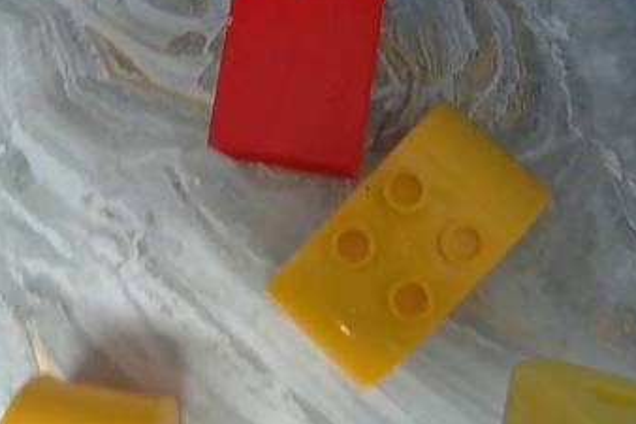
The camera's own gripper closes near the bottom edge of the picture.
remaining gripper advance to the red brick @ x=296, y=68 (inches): 3
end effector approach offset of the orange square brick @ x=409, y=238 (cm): 6
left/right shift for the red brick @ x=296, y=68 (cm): 1 to the right
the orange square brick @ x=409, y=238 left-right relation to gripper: right
